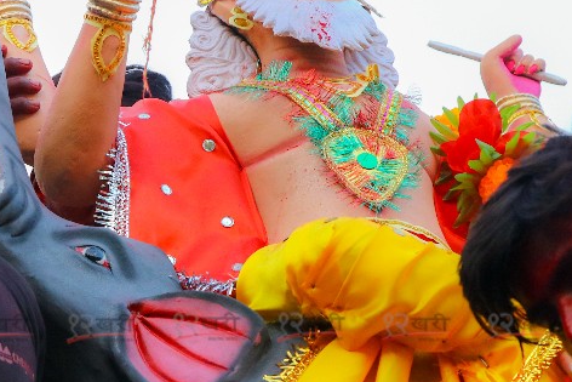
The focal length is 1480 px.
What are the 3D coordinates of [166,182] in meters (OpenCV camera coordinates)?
(-0.26, -0.02, 3.28)

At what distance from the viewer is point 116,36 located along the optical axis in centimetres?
319

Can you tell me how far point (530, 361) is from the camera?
8.49 feet

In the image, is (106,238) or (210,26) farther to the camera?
(210,26)

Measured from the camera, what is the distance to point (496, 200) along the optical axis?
83.3 inches

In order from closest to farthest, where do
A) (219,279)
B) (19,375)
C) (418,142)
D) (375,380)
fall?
(19,375) → (375,380) → (219,279) → (418,142)

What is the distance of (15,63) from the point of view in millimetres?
3328

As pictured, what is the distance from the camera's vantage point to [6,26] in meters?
3.60

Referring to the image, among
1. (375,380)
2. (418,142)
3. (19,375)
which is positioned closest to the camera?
(19,375)

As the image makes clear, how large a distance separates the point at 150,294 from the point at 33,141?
3.45ft

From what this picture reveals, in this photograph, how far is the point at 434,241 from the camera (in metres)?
2.69

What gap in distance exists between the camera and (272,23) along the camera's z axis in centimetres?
371

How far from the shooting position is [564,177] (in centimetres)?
207

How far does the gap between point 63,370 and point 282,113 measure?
1163mm

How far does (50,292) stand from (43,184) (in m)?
0.78

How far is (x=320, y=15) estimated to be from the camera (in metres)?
3.70

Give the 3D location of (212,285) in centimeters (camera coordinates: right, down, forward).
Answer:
(-14, 18, 285)

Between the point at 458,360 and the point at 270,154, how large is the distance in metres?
1.07

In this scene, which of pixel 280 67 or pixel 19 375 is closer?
pixel 19 375

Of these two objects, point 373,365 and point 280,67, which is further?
point 280,67

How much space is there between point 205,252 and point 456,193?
591 mm

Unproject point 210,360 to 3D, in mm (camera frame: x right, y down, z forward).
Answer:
(-128, 286, 2481)

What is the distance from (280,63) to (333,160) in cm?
41
